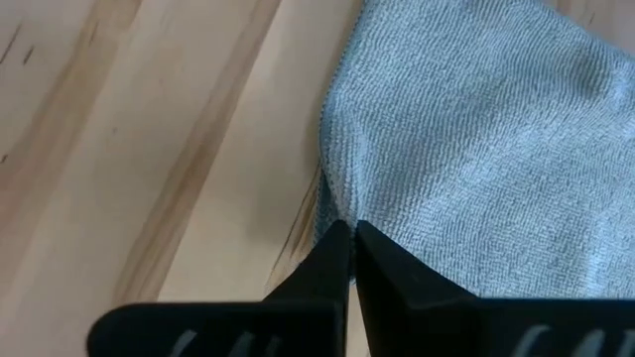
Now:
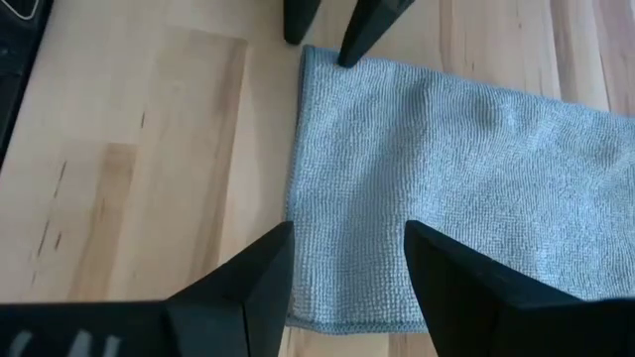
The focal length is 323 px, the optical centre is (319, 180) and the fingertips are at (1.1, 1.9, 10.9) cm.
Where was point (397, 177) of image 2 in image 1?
[457, 126]
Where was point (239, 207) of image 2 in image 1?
[262, 92]
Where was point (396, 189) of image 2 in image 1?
[453, 141]
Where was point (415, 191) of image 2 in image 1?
[473, 150]
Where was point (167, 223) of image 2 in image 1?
[169, 80]
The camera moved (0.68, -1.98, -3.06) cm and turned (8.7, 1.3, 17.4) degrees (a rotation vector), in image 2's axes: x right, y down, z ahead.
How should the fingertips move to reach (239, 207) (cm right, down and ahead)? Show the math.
In image 1: (262, 92)
Lens distortion: small
Without the rotation = (262, 92) rotated by (-8.7, -1.3, -17.4) degrees = (240, 163)
Disparity in y = 163 - 207 = -44 px
Pixels from centre = 163 - 180 = -17 px
Depth = (focal length * move down - pixels from centre * move ahead) / disparity = (323 * (-1.98) - (-17) * (-3.06)) / (-44) = (-639.54 - 52.02) / (-44) = -691.56 / (-44) = 15.7 cm
Right of the camera = (x - centre x) * depth / focal length = (239 - 319) * 15.7 / 323 = -3.9 cm
Down from the camera = (y - centre y) * depth / focal length = (207 - 180) * 15.7 / 323 = 1.3 cm
Offset = (right, down, depth) - fingertips = (-3.9, 1.3, 15.7) - (1.1, 1.9, 10.9) = (-5.0, -0.6, 4.8) cm
Is that point where the fingertips would close? no
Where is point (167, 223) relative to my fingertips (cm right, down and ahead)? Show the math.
In image 1: (169, 80)
Lens distortion: small
Without the rotation = (169, 80) rotated by (-8.7, -1.3, -17.4) degrees = (148, 179)
Disparity in y = 179 - 223 = -44 px
Pixels from centre = 179 - 180 = -1 px
Depth = (focal length * move down - pixels from centre * move ahead) / disparity = (323 * (-1.98) - (-1) * (-3.06)) / (-44) = (-639.54 - 3.06) / (-44) = -642.6 / (-44) = 14.6 cm
Right of the camera = (x - centre x) * depth / focal length = (167 - 319) * 14.6 / 323 = -6.9 cm
Down from the camera = (y - centre y) * depth / focal length = (223 - 180) * 14.6 / 323 = 1.9 cm
Offset = (right, down, depth) - fingertips = (-6.9, 1.9, 14.6) - (1.1, 1.9, 10.9) = (-8.0, 0.0, 3.7) cm
Is that point where the fingertips would close? no
